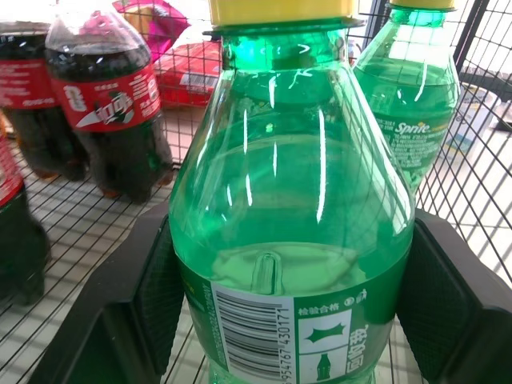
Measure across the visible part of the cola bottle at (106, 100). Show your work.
Physical span: about 6.3 cm
Edges: (64, 110), (157, 89)
Apparent span = sqrt((157 - 64)^2 + (110 - 89)^2) = 95 px
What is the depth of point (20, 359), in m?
0.157
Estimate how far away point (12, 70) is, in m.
0.204
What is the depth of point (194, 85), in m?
0.385
